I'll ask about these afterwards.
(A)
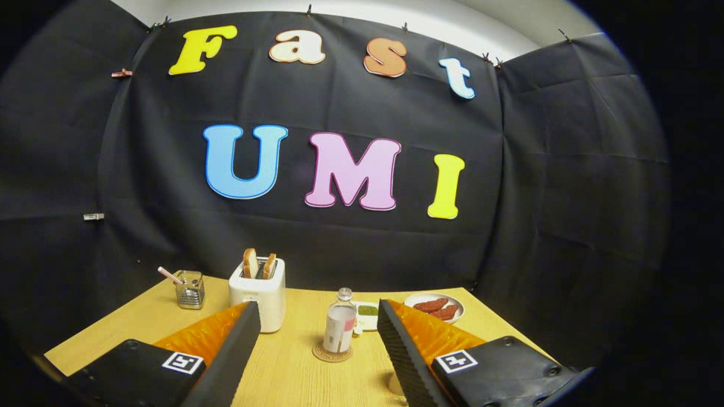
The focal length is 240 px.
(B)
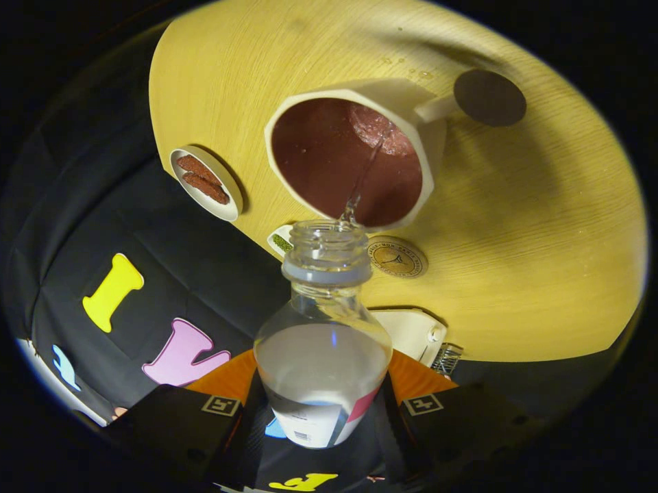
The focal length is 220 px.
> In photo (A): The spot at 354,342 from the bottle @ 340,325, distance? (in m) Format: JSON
{"estimate_m": 0.141}
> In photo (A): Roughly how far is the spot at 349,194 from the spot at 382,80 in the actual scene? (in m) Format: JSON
{"estimate_m": 0.586}
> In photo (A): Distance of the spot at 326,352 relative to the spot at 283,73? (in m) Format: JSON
{"estimate_m": 1.057}
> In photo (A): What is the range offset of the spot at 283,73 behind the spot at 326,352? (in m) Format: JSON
{"estimate_m": 0.358}
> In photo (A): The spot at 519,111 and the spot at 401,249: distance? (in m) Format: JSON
{"estimate_m": 1.066}
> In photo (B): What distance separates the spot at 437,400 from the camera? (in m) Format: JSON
{"estimate_m": 0.059}
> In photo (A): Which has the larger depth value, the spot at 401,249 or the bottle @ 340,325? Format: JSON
{"estimate": "spot at 401,249"}
